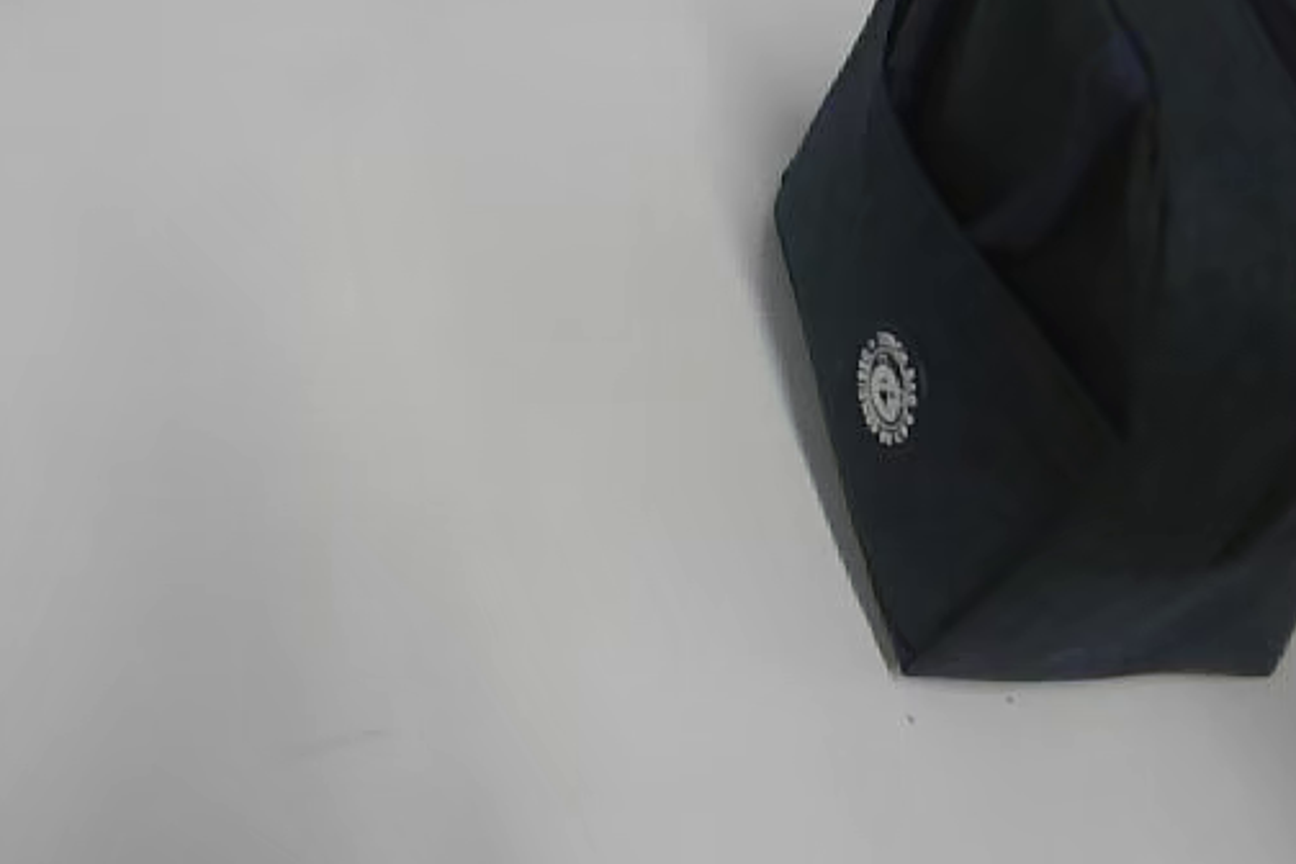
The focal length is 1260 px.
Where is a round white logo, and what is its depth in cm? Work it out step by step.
Pixel: (896, 387)
Edges: (887, 333), (887, 446)
Apparent span = 446 - 333 = 113 px
True span ≈ 3.1 cm
Depth = focal length * true span / apparent span = 1260 * 3.1 / 113 = 34.6 cm
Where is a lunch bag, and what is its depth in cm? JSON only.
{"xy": [1119, 289], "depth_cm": 25.7}
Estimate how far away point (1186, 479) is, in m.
0.266
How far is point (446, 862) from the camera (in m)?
0.328
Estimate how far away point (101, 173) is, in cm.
43.6
